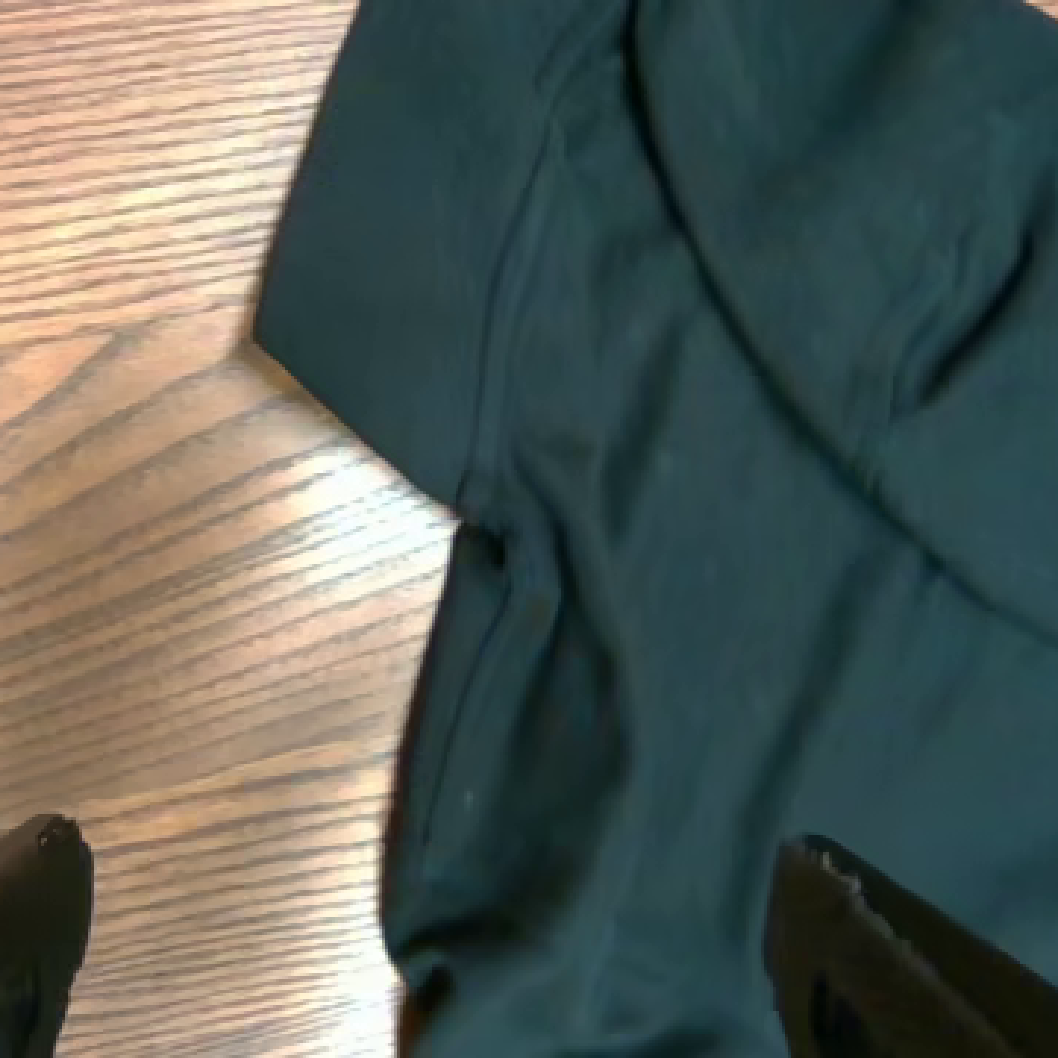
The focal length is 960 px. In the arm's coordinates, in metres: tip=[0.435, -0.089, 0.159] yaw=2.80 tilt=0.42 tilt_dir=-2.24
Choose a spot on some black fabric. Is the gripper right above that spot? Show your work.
Black fabric: pixel (839, 312)
Where the gripper would land: (348, 618)
Gap right in the image ≈ 0.138 m
Gap up in the image ≈ 0.085 m
Image right, in the arm's axes = (cos(yaw), sin(yaw)) = (cos(2.80), sin(2.80)) = (-0.942, 0.335)
Image up, in the arm's axes = (-sin(yaw), cos(yaw)) = (-0.335, -0.942)
Move = gap right × image right + gap up × image up = 0.138 × (-0.942, 0.335) + 0.085 × (-0.335, -0.942) = (-0.158, -0.034) m
Goal = tip + move = (0.435, -0.089) + (-0.158, -0.034) = (0.277, -0.123) m
Length of the move = √((-0.158)² + (-0.034)²) = 0.162 m
Lined up (within 0.02 m)? 0.162 ≥ 0.02, so no
